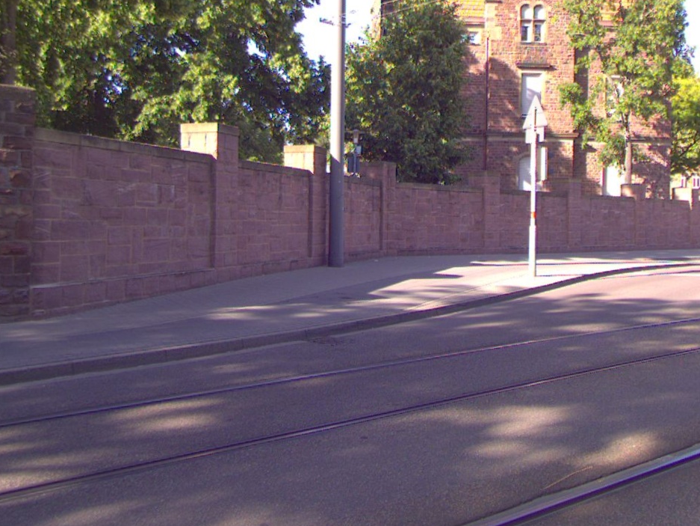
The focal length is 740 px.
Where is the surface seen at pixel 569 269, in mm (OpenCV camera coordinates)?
(5280, 142, 17812)

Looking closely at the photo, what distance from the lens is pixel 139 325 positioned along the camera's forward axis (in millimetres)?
8611

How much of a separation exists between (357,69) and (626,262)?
11.7 meters

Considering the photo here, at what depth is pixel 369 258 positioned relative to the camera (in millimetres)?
18356

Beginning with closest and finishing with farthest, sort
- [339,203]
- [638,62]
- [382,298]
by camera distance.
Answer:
[382,298], [339,203], [638,62]

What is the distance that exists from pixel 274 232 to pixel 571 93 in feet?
94.5

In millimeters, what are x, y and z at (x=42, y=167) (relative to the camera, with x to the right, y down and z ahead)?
(-3888, -1159, 9222)

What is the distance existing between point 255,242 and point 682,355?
339 inches

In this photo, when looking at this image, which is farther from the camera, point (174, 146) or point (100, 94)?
point (100, 94)

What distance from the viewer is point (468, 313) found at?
11.0 m

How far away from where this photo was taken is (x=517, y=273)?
1653 centimetres

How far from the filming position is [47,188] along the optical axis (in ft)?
30.5

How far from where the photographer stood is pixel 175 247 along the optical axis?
12.0 meters

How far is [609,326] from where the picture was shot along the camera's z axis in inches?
396

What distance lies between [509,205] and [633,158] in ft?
74.3

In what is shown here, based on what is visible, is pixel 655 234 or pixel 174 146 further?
pixel 655 234

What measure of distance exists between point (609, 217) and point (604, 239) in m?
1.01

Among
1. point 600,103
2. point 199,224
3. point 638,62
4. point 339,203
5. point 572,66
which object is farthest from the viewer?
point 600,103

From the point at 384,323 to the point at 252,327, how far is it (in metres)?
1.97

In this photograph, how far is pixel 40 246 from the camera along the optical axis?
9272 mm

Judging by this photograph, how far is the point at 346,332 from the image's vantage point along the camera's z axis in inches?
371

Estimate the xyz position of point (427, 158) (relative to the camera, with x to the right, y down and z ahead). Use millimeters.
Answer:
(2666, -3449, 24993)

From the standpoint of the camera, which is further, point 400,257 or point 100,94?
point 100,94
